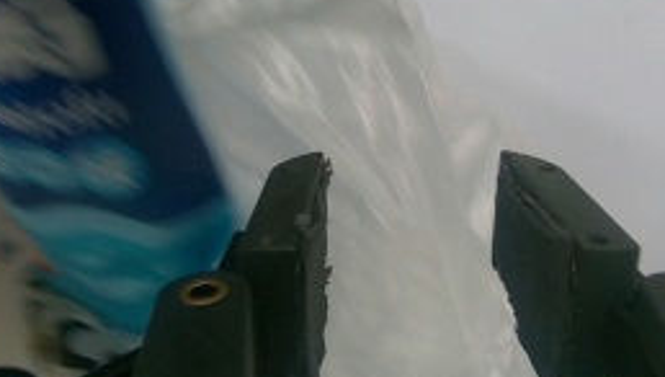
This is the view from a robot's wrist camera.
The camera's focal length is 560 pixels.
estimated 3D distance, the surface at x=576, y=122 to the surface at x=176, y=99 (mm):
205
depth separation the surface at x=576, y=122 to the surface at x=199, y=32 (mm):
70
real distance the surface at x=576, y=73 to the surface at x=346, y=344 (mm):
187
the surface at x=637, y=339 to the surface at x=199, y=32 dist (mm):
308
camera range gap the surface at x=576, y=73 over the surface at x=88, y=264 (mm):
120
the surface at x=637, y=339 depth (from camera) (mm):
67
the surface at x=346, y=344 z distance from camera (mm):
199
the surface at x=176, y=99 distance from lens (mm):
122
